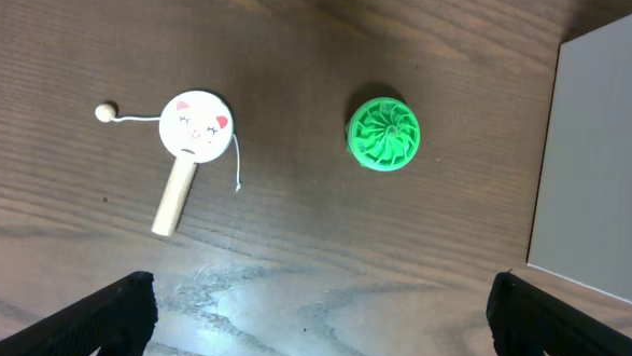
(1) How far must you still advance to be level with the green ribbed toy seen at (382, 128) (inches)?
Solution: About 6.3in.
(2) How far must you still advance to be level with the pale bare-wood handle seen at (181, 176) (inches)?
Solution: About 5.6in.
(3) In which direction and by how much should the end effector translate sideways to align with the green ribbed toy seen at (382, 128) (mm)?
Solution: 46mm right, roughly.
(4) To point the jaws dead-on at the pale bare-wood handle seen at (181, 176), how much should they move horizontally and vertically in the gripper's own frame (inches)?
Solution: It's 3.7in left and 1.5in down in the gripper's frame.
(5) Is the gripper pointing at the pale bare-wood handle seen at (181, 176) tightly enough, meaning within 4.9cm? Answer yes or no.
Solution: No
